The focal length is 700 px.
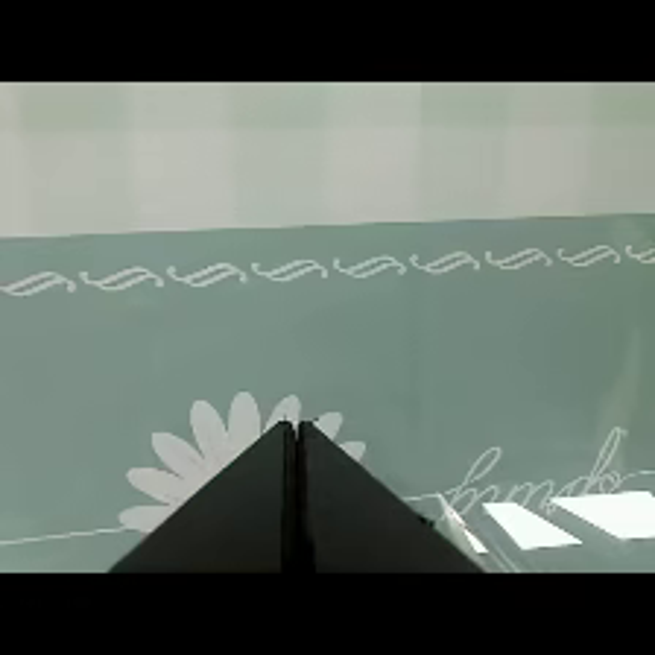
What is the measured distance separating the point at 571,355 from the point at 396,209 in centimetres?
11.4

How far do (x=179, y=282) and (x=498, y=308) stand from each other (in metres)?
0.144

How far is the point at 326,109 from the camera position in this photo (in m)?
0.284

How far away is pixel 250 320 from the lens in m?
0.301

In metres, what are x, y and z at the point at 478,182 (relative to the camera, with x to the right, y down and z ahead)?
(0.075, -0.068, 0.305)

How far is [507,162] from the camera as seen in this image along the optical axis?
30.5 cm

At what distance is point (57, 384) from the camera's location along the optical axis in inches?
11.50

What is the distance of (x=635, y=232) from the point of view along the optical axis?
32.6 cm

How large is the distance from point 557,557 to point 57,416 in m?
0.258

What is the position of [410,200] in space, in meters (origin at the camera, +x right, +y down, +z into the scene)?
(0.045, -0.059, 0.301)

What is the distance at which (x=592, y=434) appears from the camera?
1.144ft

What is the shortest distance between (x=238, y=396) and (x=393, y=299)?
0.264 ft

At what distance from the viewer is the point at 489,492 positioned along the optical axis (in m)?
0.346

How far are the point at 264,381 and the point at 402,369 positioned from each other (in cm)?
6.3

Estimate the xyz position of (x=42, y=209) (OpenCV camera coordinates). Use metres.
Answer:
(-0.102, -0.050, 0.273)

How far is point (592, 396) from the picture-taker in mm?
343

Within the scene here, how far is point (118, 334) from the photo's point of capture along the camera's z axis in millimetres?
292

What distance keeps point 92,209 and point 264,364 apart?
0.096m
